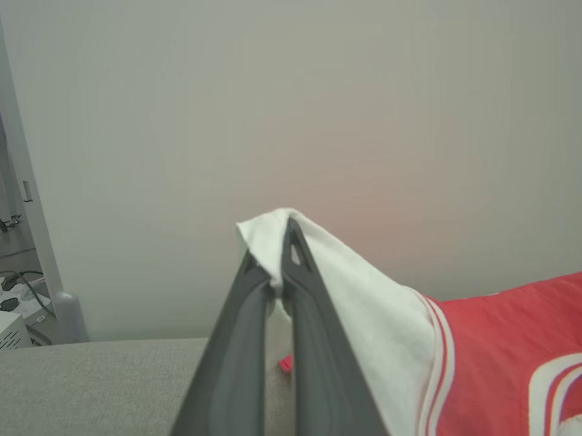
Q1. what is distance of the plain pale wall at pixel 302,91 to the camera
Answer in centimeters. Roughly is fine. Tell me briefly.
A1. Estimated at 41 cm.

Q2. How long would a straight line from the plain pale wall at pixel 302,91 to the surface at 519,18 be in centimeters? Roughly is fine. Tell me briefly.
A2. Best guess: 31 cm.

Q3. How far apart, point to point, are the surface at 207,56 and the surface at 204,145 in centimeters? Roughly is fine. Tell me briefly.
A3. 12 cm or so.

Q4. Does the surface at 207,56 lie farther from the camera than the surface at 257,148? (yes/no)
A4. No.

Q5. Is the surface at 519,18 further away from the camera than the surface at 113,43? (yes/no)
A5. Yes.

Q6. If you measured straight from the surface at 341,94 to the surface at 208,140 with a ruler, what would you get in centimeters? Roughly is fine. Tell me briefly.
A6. 20 cm or so.

